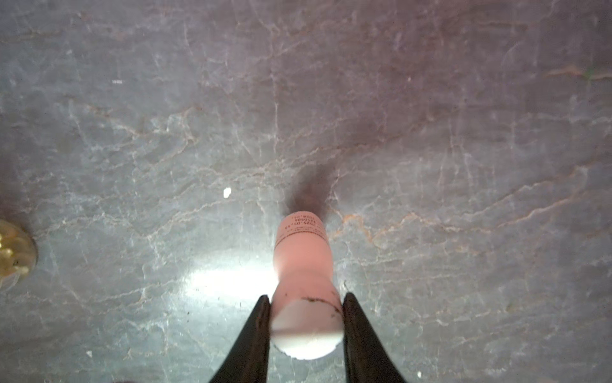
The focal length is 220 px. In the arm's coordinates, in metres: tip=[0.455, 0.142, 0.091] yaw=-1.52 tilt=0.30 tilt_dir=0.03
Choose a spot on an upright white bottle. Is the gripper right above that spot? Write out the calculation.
Upright white bottle: pixel (303, 251)
Where the gripper would land: (300, 309)
Error right in the image: about 0.002 m
Error up in the image: about 0.017 m
Image right, in the arm's axes = (cos(yaw), sin(yaw)) = (cos(-1.52), sin(-1.52)) = (0.051, -0.999)
Image up, in the arm's axes = (-sin(yaw), cos(yaw)) = (0.999, 0.051)
Move = error right * image right + error up * image up = 0.002 * (0.051, -0.999) + 0.017 * (0.999, 0.051) = (0.017, -0.001) m
Goal = tip + move = (0.455, 0.142) + (0.017, -0.001) = (0.472, 0.141) m
Length of the move = sqrt(0.017^2 + (-0.001)^2) = 0.017 m
Lined up (within 0.02 m)? 0.017 < 0.02, so yes
